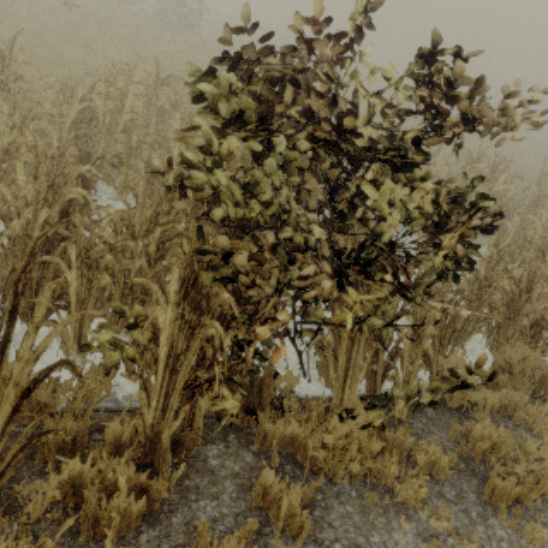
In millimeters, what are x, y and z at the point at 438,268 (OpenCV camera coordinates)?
(1200, -48, 3819)

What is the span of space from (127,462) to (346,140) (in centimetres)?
279

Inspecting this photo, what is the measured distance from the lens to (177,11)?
26.0 meters

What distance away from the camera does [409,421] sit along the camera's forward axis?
5701mm

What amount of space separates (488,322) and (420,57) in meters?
5.33

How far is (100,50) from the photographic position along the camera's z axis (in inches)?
700

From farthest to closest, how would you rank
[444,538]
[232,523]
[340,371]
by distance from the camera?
1. [340,371]
2. [444,538]
3. [232,523]

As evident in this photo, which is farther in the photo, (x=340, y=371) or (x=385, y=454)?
(x=340, y=371)

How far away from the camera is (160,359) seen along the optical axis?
4.05 meters

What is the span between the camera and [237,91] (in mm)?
4939

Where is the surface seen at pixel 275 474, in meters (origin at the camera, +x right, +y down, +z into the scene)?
(0.06, 1.59, 4.66)

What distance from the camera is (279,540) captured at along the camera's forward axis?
4142mm

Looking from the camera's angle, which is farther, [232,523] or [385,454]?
[385,454]

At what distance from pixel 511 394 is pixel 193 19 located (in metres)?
25.2

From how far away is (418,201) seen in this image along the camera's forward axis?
13.7 feet

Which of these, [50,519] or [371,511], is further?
[371,511]

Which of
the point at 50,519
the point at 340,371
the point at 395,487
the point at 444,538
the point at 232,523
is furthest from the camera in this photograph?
the point at 340,371

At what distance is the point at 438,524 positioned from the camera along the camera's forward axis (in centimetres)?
452

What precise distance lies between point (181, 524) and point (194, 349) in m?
1.20

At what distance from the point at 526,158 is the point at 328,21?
26.7 m

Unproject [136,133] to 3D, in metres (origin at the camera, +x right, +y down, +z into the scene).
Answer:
(-2.22, -2.41, 9.45)

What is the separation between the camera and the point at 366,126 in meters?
5.14

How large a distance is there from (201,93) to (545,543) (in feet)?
16.1
